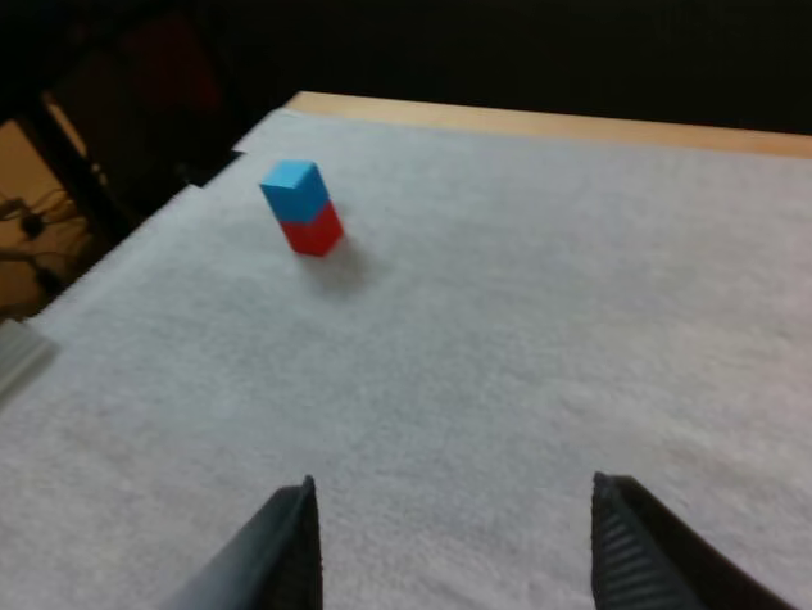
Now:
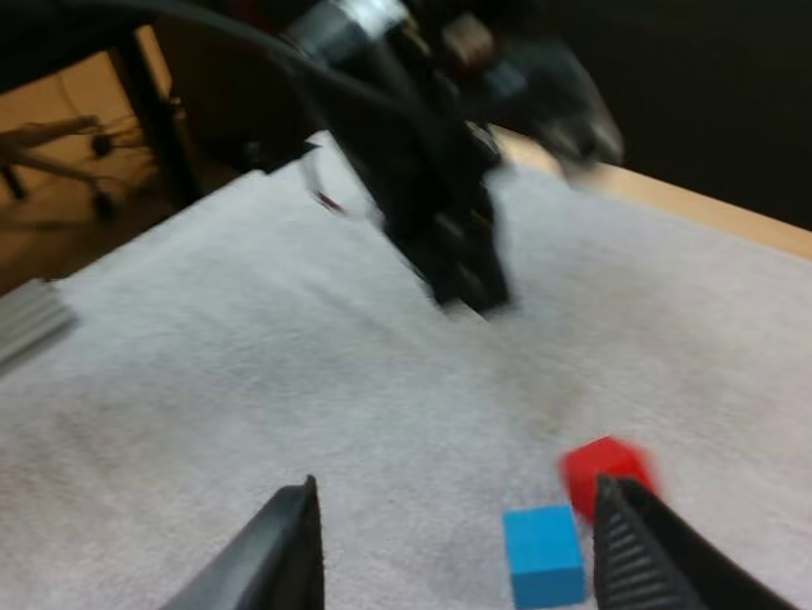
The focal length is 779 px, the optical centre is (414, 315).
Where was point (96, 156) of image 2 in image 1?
[29, 237]
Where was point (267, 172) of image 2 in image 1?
[200, 185]
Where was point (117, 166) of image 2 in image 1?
[52, 241]
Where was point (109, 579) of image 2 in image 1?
[144, 548]
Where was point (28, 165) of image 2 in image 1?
out of view
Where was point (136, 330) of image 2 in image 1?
[115, 344]
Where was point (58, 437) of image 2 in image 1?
[66, 448]
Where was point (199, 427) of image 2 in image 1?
[194, 407]
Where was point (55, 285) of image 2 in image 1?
[29, 323]
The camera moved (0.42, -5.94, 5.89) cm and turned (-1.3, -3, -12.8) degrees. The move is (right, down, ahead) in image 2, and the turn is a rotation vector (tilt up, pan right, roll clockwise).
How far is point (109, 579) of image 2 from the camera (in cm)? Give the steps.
Same point in image 1: (144, 548)
Lens distortion: small
With the camera's turn undone = (144, 548) rotated by (1.3, 3, 12.8) degrees = (148, 466)
Disparity in y = 466 - 579 = -113 px
Pixels from centre = 466 - 315 = 151 px
Depth = (focal length × move down - pixels from centre × move ahead) / disparity = (779 × (-5.94) - 151 × 5.89) / (-113) = (-4627.26 - 889.39) / (-113) = -5516.65 / (-113) = 48.8 cm
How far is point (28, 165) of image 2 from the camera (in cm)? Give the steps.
Same point in image 1: out of view, so can't triangulate
Depth by eye ≈ 248.6 cm
